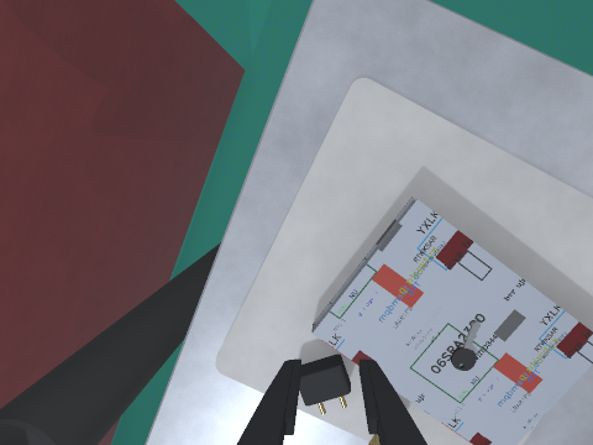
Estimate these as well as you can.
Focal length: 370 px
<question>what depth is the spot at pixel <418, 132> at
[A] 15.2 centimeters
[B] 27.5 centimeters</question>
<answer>[B]</answer>
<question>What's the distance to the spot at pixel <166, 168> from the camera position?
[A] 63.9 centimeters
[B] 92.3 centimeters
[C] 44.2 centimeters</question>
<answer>[B]</answer>
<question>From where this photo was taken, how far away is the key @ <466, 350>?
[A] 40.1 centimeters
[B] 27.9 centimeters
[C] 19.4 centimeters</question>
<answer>[B]</answer>
